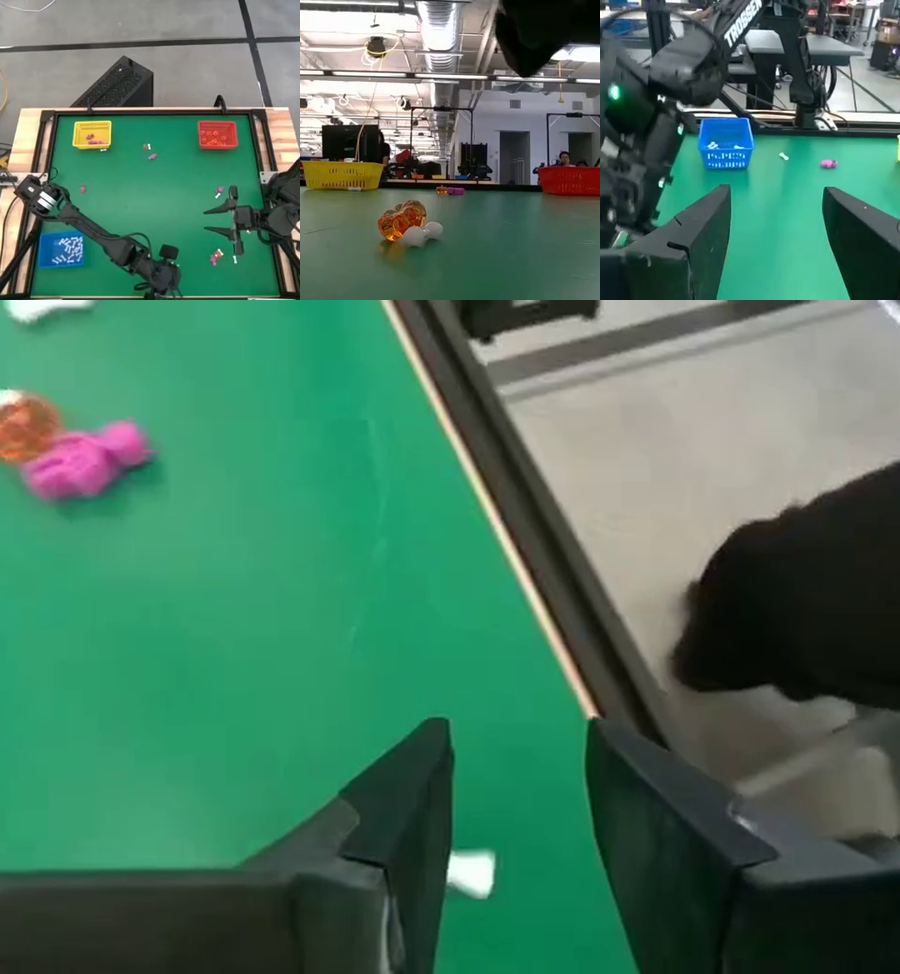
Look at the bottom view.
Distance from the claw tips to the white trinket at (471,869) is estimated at 2.3 inches.
